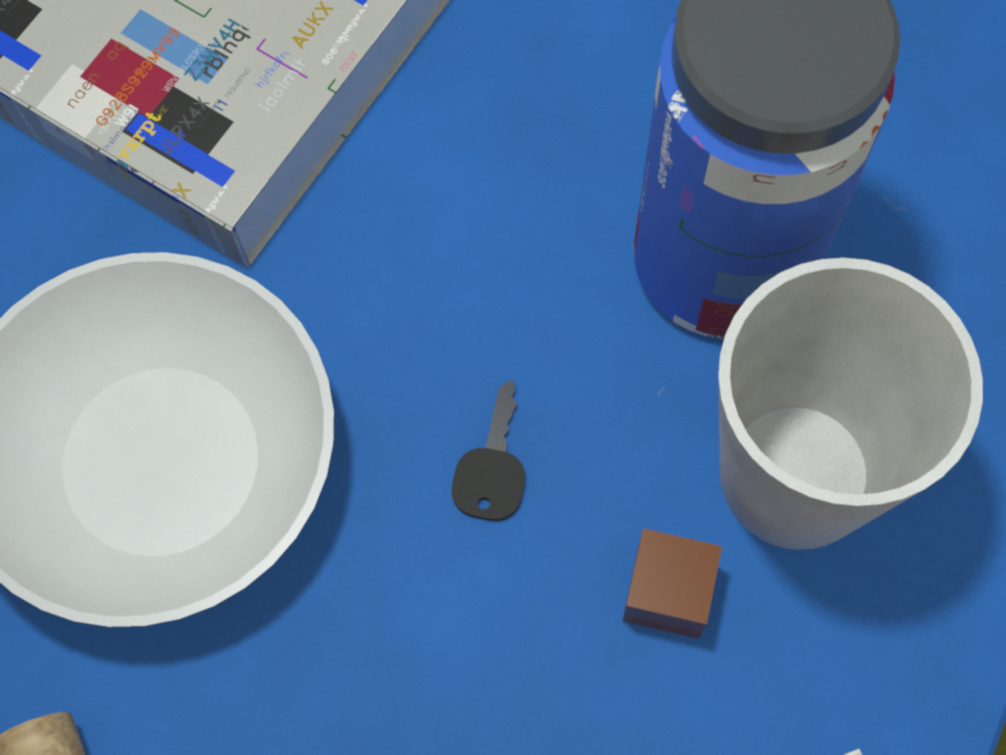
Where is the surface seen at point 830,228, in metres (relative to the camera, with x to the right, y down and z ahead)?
(0.096, -0.044, 0.466)

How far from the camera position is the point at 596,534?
511 mm

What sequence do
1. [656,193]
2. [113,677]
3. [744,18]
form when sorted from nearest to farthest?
[744,18], [656,193], [113,677]

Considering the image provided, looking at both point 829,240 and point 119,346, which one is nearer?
point 829,240

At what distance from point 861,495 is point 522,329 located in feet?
0.506

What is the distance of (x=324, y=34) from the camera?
0.538 meters

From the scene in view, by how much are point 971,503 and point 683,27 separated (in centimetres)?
19.7

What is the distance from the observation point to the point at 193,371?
0.528 meters

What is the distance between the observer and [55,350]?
51.8cm

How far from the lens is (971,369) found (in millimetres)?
429

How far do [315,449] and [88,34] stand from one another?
167 mm

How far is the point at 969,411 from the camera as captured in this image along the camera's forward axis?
0.425 metres

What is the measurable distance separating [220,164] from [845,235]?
212 mm

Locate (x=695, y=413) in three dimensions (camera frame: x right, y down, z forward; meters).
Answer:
(0.063, 0.012, 0.524)

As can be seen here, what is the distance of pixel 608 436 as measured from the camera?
52.2 centimetres

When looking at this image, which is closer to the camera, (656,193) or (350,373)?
(656,193)

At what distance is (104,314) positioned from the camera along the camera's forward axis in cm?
52.0
